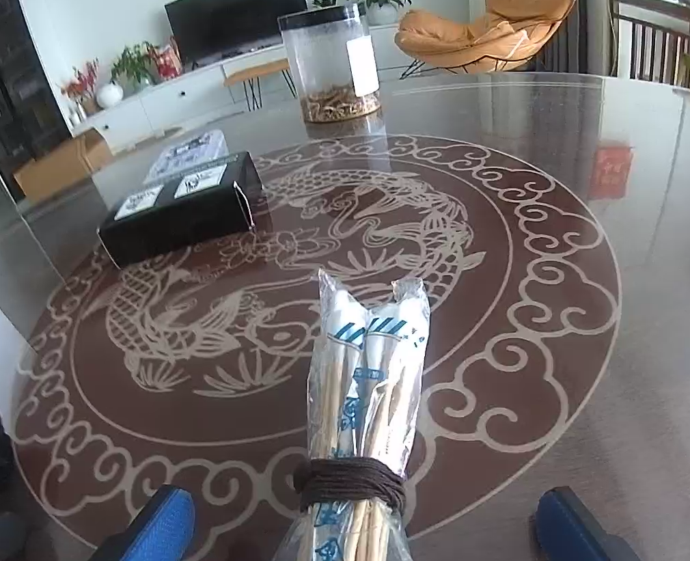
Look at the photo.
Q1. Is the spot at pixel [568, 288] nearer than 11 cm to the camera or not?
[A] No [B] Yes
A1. [A] No

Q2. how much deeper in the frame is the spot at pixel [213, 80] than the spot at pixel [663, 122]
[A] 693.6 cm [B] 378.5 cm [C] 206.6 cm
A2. [C] 206.6 cm

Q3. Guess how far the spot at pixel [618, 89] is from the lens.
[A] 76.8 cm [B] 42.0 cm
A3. [B] 42.0 cm

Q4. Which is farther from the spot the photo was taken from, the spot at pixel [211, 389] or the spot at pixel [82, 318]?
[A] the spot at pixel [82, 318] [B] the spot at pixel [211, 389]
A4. [A] the spot at pixel [82, 318]

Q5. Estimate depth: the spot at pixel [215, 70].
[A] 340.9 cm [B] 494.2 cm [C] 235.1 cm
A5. [C] 235.1 cm

